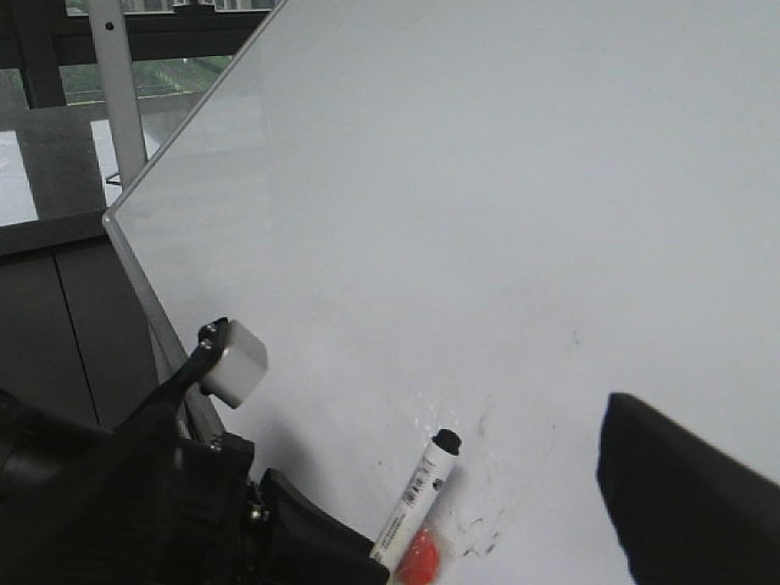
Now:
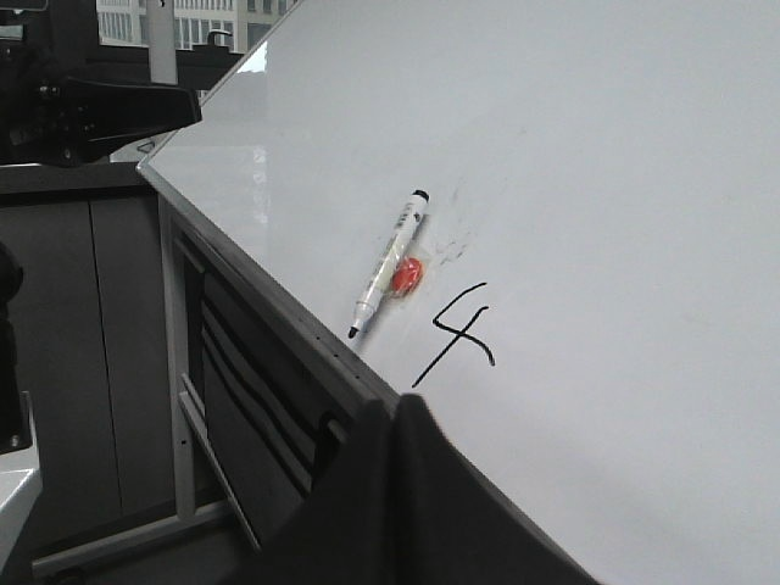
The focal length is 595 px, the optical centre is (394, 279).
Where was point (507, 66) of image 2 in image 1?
[550, 208]
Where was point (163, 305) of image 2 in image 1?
[152, 351]
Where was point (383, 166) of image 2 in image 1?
[384, 330]
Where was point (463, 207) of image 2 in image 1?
[494, 457]
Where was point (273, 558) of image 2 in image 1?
on the gripper
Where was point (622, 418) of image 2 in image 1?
out of view
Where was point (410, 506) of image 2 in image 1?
on the gripper
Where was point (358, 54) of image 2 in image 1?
[352, 119]
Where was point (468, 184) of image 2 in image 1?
[500, 414]
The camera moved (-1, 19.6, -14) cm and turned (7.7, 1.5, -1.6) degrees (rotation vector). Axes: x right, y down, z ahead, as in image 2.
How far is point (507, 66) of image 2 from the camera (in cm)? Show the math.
Same point in image 1: (550, 208)
Lens distortion: small
Corrected for the turn = (550, 208) rotated by (-7.7, -1.5, 1.6) degrees = (533, 293)
Parallax in y = 293 - 66 = 227 px
Pixels from centre = 293 - 279 = 14 px
Depth = (focal length * move down - pixels from centre * move ahead) / parallax = (595 * 19.6 - 14 * (-14)) / 227 = (11662 - (-196)) / 227 = 11858 / 227 = 52.2 cm
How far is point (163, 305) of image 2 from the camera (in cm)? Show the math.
Same point in image 1: (152, 351)
Lens distortion: small
Corrected for the turn = (152, 351) rotated by (-7.7, -1.5, 1.6) degrees = (124, 428)
Parallax in y = 428 - 305 = 123 px
Pixels from centre = 428 - 279 = 149 px
Depth = (focal length * move down - pixels from centre * move ahead) / parallax = (595 * 19.6 - 149 * (-14)) / 123 = (11662 - (-2086)) / 123 = 13748 / 123 = 111.8 cm
